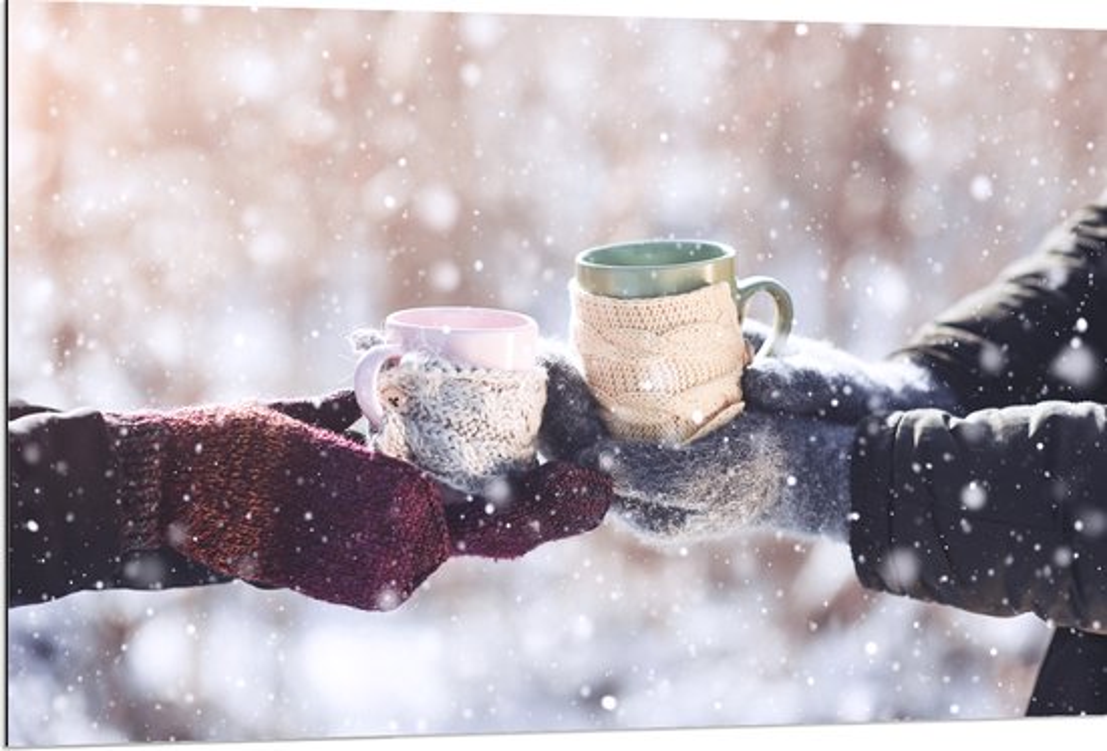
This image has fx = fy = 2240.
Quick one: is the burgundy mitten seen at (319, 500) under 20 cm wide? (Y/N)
Y

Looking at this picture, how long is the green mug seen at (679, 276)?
11.5 cm

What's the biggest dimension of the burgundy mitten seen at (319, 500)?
24.3 cm

